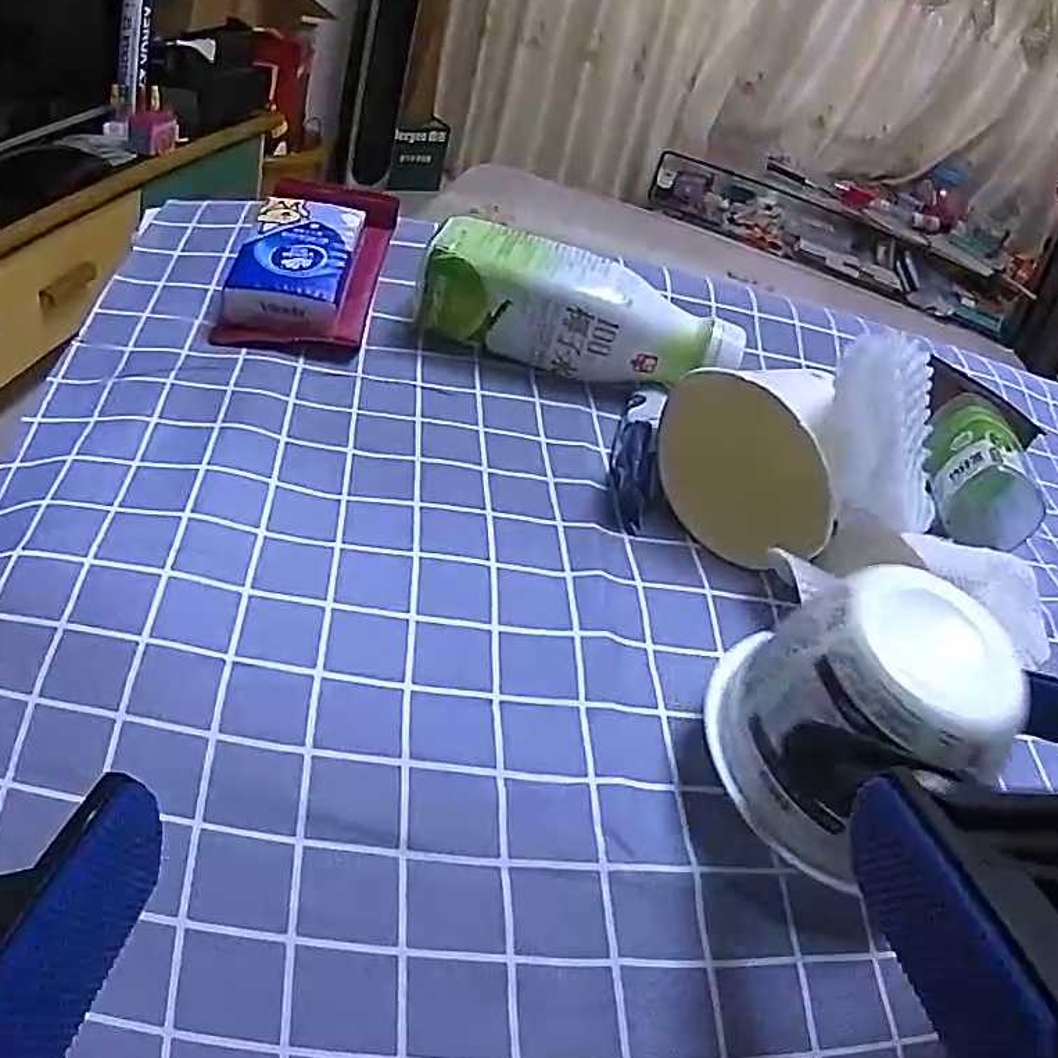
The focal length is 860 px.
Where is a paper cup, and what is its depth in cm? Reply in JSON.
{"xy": [745, 466], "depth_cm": 29.8}
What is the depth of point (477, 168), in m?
2.44
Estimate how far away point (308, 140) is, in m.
2.15
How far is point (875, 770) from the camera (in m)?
0.18
